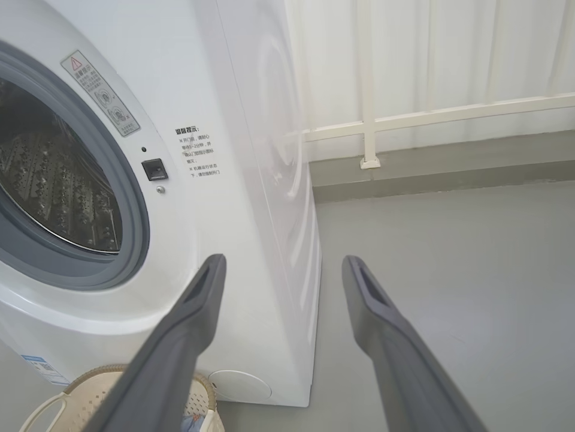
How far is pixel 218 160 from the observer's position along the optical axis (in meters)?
0.268

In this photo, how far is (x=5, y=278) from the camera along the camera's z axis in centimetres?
44.2

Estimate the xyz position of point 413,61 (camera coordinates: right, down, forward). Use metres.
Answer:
(0.428, -0.525, 1.053)

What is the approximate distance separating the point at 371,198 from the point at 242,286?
88.1 cm

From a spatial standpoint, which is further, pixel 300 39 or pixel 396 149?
pixel 396 149

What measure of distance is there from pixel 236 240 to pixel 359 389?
0.406 meters

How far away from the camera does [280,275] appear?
36.5 cm

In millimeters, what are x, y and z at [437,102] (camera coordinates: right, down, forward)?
(537, -404, 1103)

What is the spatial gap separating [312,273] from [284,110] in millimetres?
346

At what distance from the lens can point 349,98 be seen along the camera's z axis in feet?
3.715

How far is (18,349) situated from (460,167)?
1334 millimetres

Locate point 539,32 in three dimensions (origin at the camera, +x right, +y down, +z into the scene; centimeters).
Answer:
(77.6, -56.5, 93.5)

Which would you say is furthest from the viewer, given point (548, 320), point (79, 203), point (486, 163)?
point (486, 163)

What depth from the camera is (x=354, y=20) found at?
3.303 feet

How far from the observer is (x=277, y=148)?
40.6 cm

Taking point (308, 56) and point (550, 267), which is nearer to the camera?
point (550, 267)

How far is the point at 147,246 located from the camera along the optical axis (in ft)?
1.186

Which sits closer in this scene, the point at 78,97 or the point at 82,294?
the point at 78,97

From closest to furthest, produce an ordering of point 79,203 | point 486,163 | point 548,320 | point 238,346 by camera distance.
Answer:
1. point 238,346
2. point 548,320
3. point 79,203
4. point 486,163

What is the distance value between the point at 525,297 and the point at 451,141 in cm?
80.5

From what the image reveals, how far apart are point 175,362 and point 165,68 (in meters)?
0.237

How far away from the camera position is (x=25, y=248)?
0.437m

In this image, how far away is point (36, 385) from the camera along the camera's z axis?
0.635 meters
